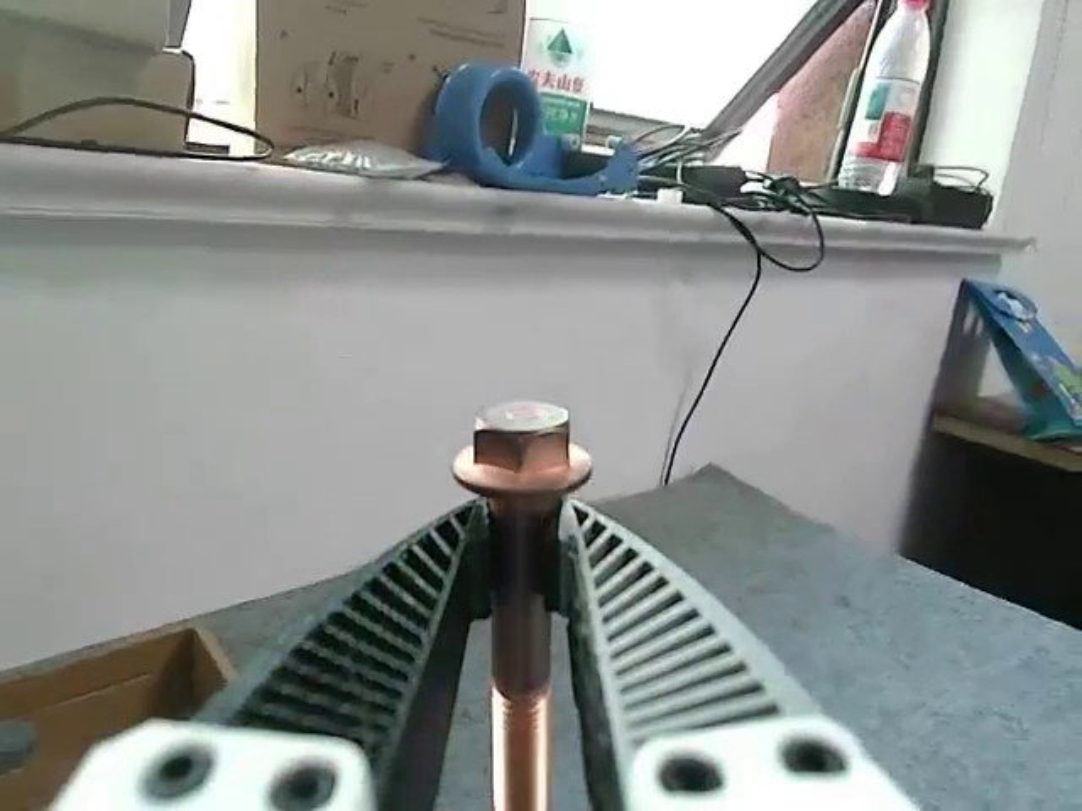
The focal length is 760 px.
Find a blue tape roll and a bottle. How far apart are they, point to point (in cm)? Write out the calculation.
Blue tape roll: at (457, 142), depth ~ 48.3 cm
Bottle: at (881, 134), depth ~ 83.6 cm
Gap in the image plane ~ 44.5 cm
Depth gap = 83.6 - 48.3 = 35.3 cm
Distance = sqrt(gap in the image plane**2 + depth gap**2) = sqrt(44.5**2 + 35.3**2) = 56.8 cm
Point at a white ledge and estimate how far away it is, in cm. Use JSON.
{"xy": [46, 185], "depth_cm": 33.4}
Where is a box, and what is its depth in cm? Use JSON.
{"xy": [156, 674], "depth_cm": 33.9}
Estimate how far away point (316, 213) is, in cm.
41.4
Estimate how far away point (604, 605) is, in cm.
9.0
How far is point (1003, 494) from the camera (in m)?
1.160
